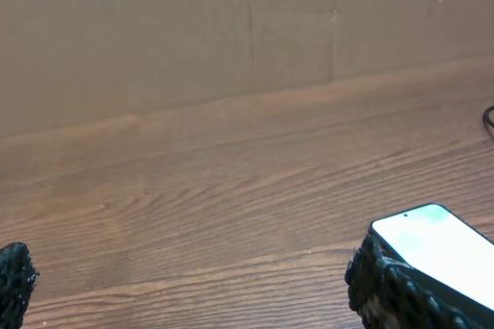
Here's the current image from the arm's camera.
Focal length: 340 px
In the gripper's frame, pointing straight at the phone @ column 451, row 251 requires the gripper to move down.
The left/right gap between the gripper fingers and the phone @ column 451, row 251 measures 20.6 centimeters to the right.
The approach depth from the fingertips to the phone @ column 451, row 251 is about 13.4 centimeters.
